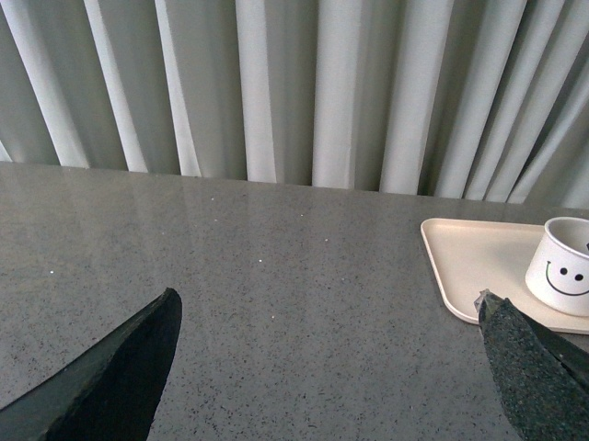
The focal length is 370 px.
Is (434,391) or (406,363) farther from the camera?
(406,363)

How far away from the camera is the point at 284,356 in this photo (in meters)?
0.369

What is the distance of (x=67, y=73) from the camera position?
67.0 centimetres

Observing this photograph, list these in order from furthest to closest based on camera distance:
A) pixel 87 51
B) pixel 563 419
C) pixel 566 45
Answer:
pixel 87 51 > pixel 566 45 > pixel 563 419

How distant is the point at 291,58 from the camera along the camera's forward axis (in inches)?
23.90

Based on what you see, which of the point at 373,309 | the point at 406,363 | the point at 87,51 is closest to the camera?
the point at 406,363

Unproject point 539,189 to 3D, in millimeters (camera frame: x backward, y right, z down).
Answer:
(-673, 455, -67)

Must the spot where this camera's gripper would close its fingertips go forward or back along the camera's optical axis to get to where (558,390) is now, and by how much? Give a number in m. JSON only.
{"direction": "back", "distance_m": 0.029}

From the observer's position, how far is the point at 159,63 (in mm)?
638

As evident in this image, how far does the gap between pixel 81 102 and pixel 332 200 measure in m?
0.522

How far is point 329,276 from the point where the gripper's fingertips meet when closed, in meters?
0.380

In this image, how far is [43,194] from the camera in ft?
2.176

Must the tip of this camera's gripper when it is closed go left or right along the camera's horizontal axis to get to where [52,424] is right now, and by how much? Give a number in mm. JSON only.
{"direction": "left", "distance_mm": 47}

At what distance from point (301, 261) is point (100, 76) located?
0.517 m

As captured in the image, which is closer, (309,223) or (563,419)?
(563,419)

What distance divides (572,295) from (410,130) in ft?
1.116

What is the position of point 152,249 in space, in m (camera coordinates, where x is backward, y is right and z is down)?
(-0.521, -0.201, 0.033)

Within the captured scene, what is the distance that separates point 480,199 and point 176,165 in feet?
1.969

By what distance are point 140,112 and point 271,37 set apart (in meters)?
0.289

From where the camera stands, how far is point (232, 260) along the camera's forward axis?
50.3 centimetres

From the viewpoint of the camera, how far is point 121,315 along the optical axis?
41.1 cm

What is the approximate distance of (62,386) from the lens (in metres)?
0.064

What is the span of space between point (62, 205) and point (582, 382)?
723 millimetres

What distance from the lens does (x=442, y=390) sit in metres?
0.339

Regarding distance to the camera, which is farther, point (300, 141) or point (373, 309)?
point (300, 141)

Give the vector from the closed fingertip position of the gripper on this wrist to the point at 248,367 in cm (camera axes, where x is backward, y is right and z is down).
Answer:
(-25.4, -5.2, 11.7)

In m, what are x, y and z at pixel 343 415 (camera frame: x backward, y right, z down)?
(-0.317, 0.043, 0.165)
